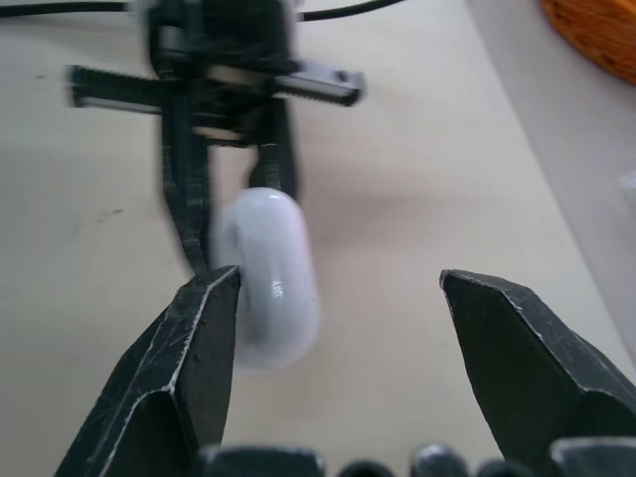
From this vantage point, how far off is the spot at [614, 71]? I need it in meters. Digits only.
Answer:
0.366
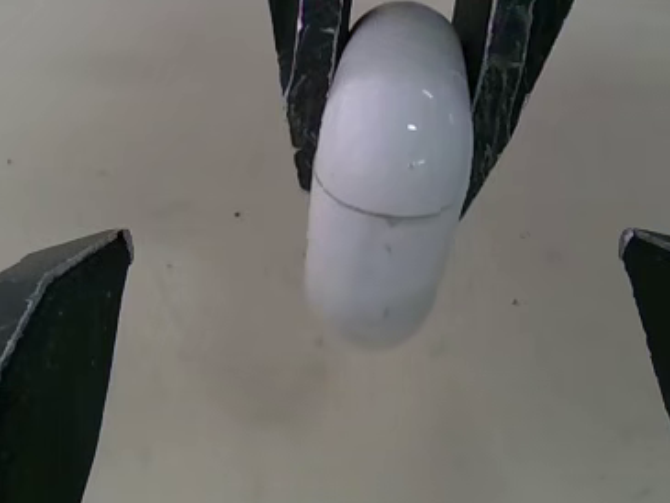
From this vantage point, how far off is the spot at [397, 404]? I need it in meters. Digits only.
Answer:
0.151
